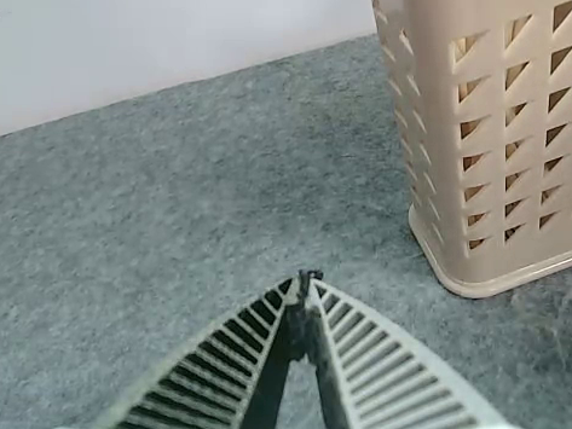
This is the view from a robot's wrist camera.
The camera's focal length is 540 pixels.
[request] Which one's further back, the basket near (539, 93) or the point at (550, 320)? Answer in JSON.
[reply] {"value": "point at (550, 320)"}
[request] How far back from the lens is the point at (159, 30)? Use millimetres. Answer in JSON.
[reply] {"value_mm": 449}
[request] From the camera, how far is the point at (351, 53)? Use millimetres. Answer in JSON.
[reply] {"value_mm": 435}
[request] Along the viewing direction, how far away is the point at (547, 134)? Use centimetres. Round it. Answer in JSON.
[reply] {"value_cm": 19}
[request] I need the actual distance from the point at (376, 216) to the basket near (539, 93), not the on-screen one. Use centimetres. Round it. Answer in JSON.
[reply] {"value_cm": 14}
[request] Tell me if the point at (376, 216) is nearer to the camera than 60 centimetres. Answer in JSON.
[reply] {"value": true}
